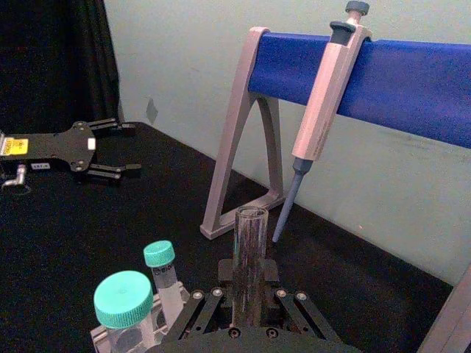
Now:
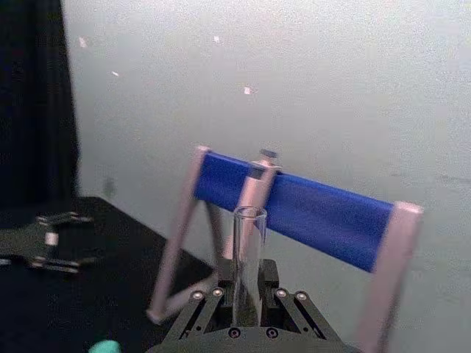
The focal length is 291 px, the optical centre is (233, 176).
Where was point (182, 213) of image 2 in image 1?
[235, 114]
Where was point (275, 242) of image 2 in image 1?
[344, 153]
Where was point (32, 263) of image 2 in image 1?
[73, 167]
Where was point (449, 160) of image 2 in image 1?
out of view
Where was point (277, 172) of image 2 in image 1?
[366, 38]
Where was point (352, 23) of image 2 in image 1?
out of view
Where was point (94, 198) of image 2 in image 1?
[136, 122]
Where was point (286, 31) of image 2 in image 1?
out of view
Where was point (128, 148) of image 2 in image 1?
[168, 61]
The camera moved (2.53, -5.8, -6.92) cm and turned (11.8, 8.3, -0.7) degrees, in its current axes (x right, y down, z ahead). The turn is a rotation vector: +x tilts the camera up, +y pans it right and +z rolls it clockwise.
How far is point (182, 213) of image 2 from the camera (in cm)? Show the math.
Same point in image 1: (235, 114)
Lens distortion: small
Corrected for the turn = (235, 114) rotated by (-11.8, -8.3, 0.7) degrees = (193, 174)
Shift in y = 174 - 213 = -39 px
Pixels from centre = 174 - 176 = -2 px
Depth = (focal length * move down - pixels from centre * move ahead) / shift = (291 * (-5.8) - (-2) * (-6.92)) / (-39) = (-1687.8 - 13.84) / (-39) = -1701.64 / (-39) = 43.6 cm
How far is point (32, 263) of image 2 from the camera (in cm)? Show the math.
Same point in image 1: (73, 167)
Lens distortion: small
Corrected for the turn = (73, 167) rotated by (-11.8, -8.3, 0.7) degrees = (9, 227)
Shift in y = 227 - 263 = -36 px
Pixels from centre = 227 - 176 = 51 px
Depth = (focal length * move down - pixels from centre * move ahead) / shift = (291 * (-5.8) - 51 * (-6.92)) / (-36) = (-1687.8 - (-352.92)) / (-36) = -1334.88 / (-36) = 37.1 cm
